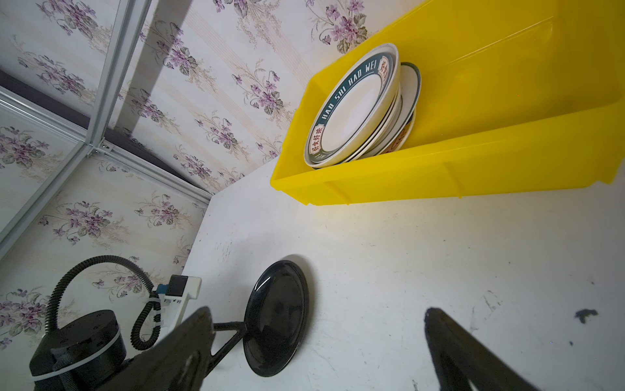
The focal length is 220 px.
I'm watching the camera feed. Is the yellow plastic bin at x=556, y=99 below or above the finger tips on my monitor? Above.
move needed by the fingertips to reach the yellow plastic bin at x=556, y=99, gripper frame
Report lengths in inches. 9.7 inches right, 2.7 inches up, 6.9 inches forward.
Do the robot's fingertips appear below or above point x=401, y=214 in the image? Below.
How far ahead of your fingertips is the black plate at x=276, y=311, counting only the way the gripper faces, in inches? 6.8 inches.
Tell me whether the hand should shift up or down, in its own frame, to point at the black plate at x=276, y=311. Down.
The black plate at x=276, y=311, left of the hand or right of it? Left.
